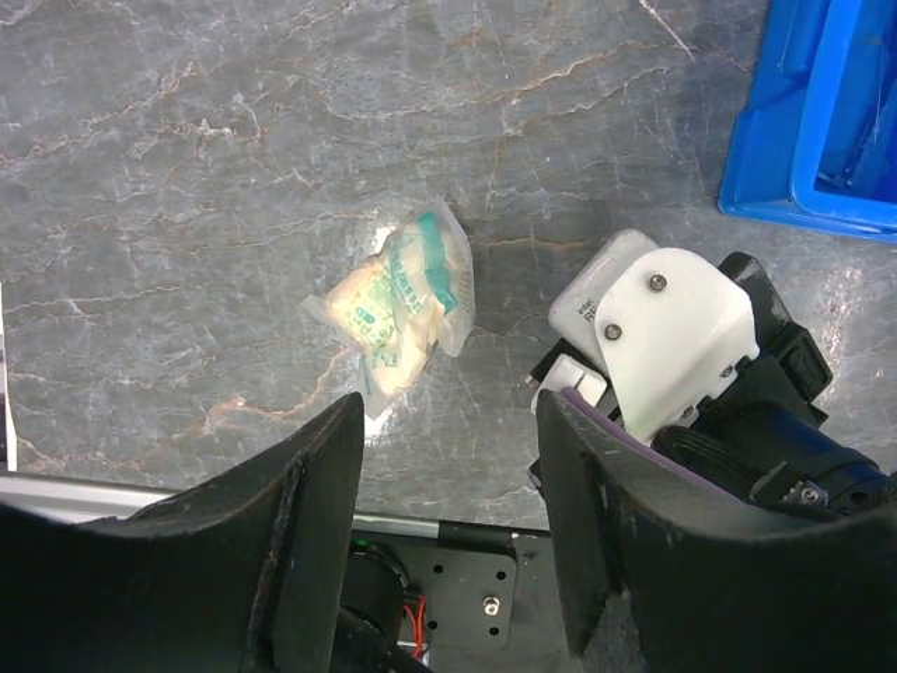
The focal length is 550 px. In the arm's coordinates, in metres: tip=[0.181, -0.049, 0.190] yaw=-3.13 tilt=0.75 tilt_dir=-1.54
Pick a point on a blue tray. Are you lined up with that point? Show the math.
Blue tray: at (810, 164)
Going straight down, the gripper lands at: (458, 337)
Offset right in the picture ≈ 0.150 m
Offset up in the picture ≈ 0.080 m
Picture right, in the arm's axes = (cos(yaw), sin(yaw)) = (cos(-3.13), sin(-3.13)) = (-1.000, -0.012)
Picture up, in the arm's axes = (-sin(yaw), cos(yaw)) = (0.012, -1.000)
Move = offset right × picture right + offset up × picture up = 0.150 × (-1.000, -0.012) + 0.080 × (0.012, -1.000) = (-0.149, -0.082) m
Goal = tip + move = (0.181, -0.049) + (-0.149, -0.082) = (0.032, -0.131) m
Length of the move = √((-0.149)² + (-0.082)²) = 0.170 m
Lined up (within 0.02 m)? 0.170 ≥ 0.02, so no
